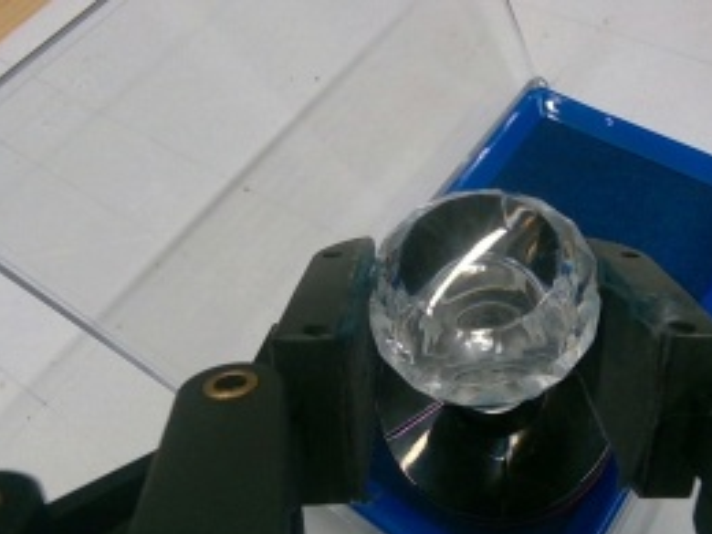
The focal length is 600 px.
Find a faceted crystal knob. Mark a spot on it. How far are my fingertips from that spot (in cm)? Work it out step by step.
Where the fingertips would meet: pixel (473, 303), depth ≈ 10.8 cm
Faceted crystal knob: pixel (483, 302), depth ≈ 9.5 cm
Ahead = object depth − fingertip depth = 9.5 − 10.8 = -1.3 cm
Right of the fingertips ≈ 0.1 cm
Down from the fingertips ≈ 0.0 cm
Distance = √(ahead² + right² + down²) = √((-1.3)² + 0.1² + 0.0²) = 1.3 cm
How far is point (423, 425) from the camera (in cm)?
12.6
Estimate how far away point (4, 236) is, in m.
0.20
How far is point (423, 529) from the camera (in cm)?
13.0
